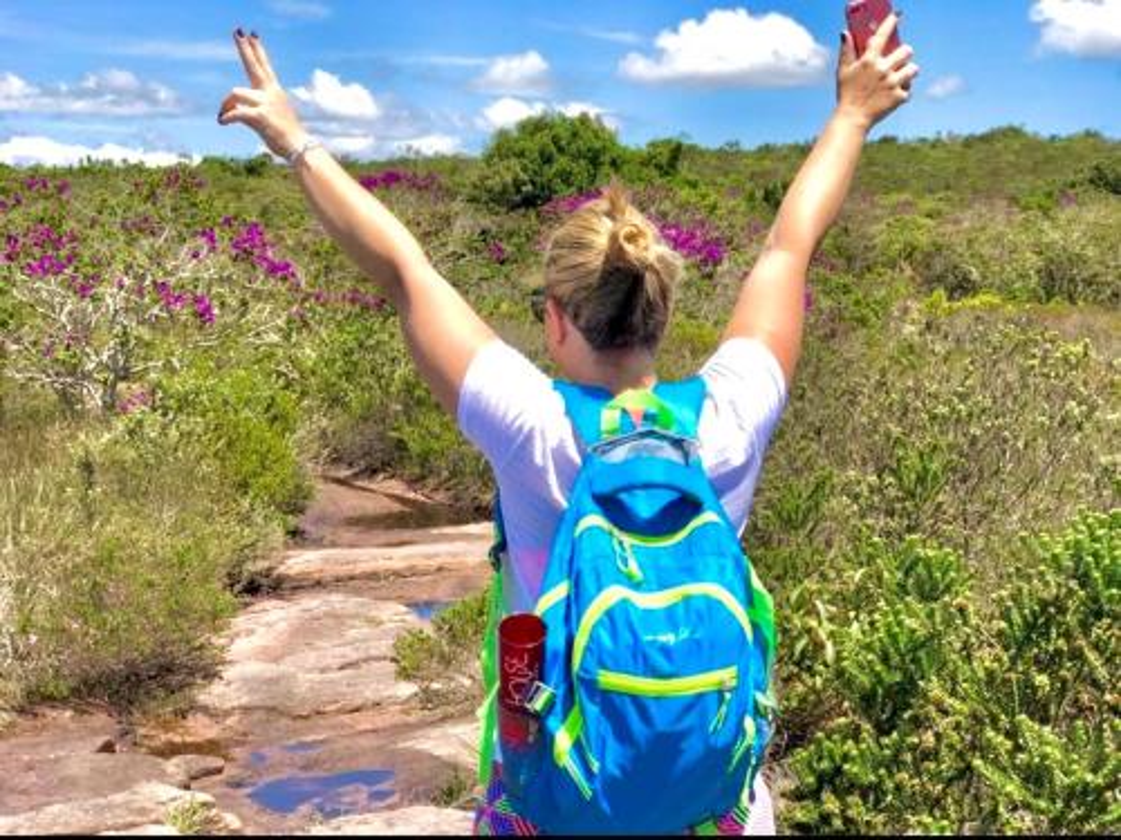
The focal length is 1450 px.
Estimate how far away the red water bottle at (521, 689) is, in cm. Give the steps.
Endpoints: (521, 613), (521, 745)
True size ≈ 17.8 cm
Apparent size = 745 − 613 = 132 px
Depth = focal length × true size ÷ apparent size = 1450 × 17.8 ÷ 132 = 195.5 cm
